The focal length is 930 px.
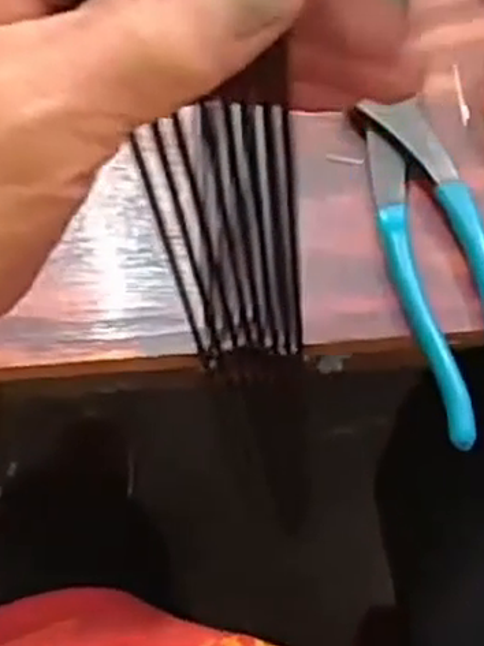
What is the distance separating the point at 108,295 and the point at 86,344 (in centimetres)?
2.2

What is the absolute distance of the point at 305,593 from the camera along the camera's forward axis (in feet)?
2.091

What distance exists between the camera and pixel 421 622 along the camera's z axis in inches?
20.97

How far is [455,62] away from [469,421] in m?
0.166

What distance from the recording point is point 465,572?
20.83 inches

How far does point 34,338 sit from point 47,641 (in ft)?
0.744

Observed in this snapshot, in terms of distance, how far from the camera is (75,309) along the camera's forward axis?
393 millimetres

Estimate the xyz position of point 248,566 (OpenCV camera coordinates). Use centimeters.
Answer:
(0.5, 18.2, 68.5)

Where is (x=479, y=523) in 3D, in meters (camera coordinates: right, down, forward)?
(0.140, 0.118, 0.530)

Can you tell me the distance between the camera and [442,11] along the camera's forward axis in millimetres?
421

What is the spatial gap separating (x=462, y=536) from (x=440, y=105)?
25.9 cm

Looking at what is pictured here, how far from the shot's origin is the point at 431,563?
1.761 feet

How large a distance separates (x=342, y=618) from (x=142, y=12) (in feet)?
1.648

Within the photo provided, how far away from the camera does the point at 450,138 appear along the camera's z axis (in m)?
0.399

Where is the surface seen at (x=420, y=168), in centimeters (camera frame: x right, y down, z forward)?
(7.3, -6.3, 37.9)

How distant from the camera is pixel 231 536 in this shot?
70.3cm

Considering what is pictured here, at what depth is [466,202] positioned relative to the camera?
0.369 meters
